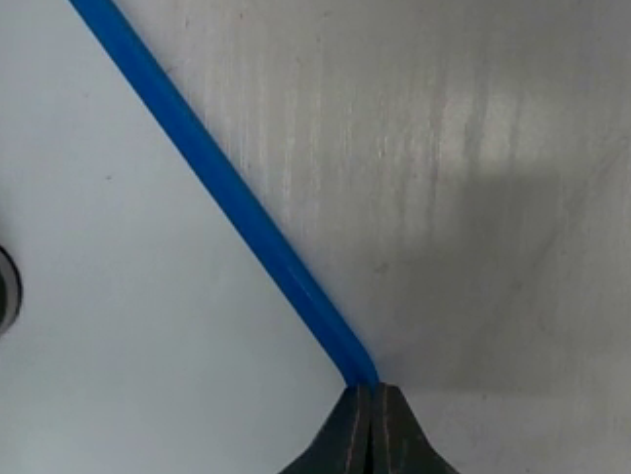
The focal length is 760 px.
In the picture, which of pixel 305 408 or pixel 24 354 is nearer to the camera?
pixel 305 408

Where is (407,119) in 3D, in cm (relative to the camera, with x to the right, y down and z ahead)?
(1.7, -2.2, 14.5)

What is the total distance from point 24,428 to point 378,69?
0.117 meters

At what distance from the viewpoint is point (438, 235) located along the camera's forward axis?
146mm

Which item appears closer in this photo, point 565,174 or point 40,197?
point 565,174

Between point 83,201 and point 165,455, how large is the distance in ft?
0.193

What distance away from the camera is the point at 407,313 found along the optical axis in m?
0.150

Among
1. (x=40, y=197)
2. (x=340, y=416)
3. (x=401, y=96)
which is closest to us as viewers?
(x=340, y=416)

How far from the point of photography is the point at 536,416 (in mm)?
145

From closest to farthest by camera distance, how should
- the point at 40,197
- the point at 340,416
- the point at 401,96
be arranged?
the point at 340,416 < the point at 401,96 < the point at 40,197

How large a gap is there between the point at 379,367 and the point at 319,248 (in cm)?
2.7

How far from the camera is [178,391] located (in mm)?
168

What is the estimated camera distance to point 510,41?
5.41 inches

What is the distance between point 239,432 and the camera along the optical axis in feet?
0.541

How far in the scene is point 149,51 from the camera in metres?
0.160

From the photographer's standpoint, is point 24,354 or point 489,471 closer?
point 489,471

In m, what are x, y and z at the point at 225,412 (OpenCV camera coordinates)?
(-0.019, 0.038, 0.165)

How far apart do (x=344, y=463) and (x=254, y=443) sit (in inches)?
2.63

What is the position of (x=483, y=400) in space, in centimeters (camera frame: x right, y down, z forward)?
(3.4, 3.3, 14.8)

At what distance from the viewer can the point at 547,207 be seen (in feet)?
0.456

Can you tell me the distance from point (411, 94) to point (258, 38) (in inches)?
1.25

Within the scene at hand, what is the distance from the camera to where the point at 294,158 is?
0.503 feet
